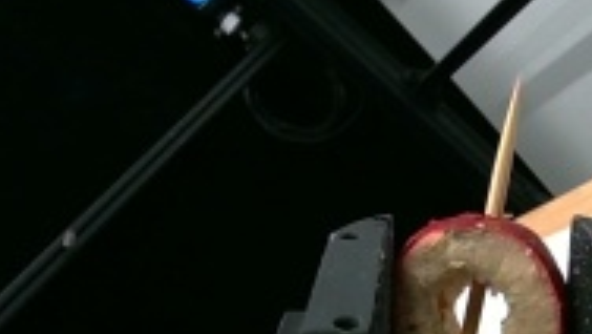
- need distance the spot at (329, 181) to the spot at (177, 39)
[m] Tell me briefly.
- About 0.4 meters.
- How far is the spot at (360, 159) away from the spot at (385, 1) in m? Answer in a sentence.
- It's about 0.4 meters.
- Give me the depth of the spot at (177, 39). [m] Answer in a sentence.
- I'd say 1.6 meters.
- Of the spot at (74, 45) and the spot at (385, 1), which is a longer way from the camera? Answer in a sentence.
- I think the spot at (385, 1).
- Give me the depth of the spot at (329, 181). [m] Tell me briefly.
- Roughly 1.6 meters from the viewpoint.
- Is the separation between the spot at (360, 159) and the camera under 2 meters? Write 1 for yes and 0 for no.
- 1
- Taking 1 meter as the threshold, is the spot at (376, 209) beyond it from the camera? Write 1 for yes and 0 for no.
- 1
